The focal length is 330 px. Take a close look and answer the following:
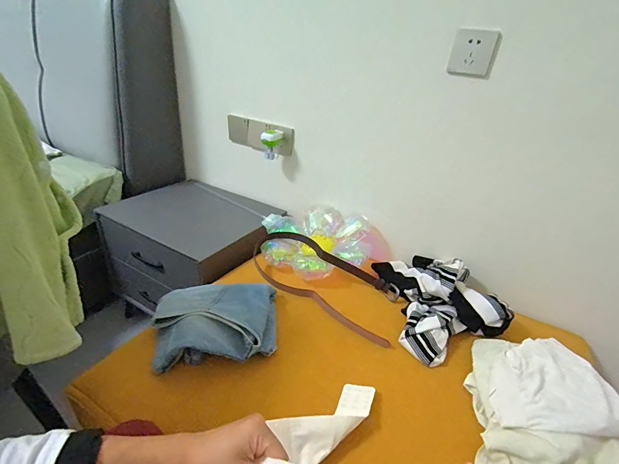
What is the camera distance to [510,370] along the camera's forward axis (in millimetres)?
581

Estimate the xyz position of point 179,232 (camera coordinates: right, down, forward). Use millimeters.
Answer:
(-443, 1, 1117)

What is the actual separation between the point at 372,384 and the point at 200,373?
315mm

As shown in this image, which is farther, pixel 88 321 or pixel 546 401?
pixel 88 321

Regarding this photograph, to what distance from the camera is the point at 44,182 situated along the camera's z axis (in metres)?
0.47

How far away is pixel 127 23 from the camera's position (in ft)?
3.40

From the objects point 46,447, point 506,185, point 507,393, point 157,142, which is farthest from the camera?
point 157,142

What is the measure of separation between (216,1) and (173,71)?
11.58 inches

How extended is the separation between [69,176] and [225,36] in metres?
0.70

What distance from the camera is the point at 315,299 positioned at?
80.3 centimetres

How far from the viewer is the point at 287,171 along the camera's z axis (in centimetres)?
108.4

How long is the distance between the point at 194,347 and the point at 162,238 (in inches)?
24.22

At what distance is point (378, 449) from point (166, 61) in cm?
130.8

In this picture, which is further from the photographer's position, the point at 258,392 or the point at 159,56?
the point at 159,56

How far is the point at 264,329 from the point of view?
655 millimetres

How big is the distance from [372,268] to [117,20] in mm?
1074

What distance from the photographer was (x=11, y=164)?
16.14 inches

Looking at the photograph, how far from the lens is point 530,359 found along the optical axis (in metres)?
0.59

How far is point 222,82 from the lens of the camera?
1181mm

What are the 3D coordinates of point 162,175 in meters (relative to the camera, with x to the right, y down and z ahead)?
(-0.588, -0.225, 1.306)

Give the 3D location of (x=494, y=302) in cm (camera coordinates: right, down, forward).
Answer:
(39.8, 15.2, 70.4)

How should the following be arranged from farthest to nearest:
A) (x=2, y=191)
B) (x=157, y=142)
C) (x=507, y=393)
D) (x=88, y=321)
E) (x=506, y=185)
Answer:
(x=157, y=142)
(x=88, y=321)
(x=506, y=185)
(x=507, y=393)
(x=2, y=191)

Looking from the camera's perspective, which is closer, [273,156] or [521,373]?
[521,373]
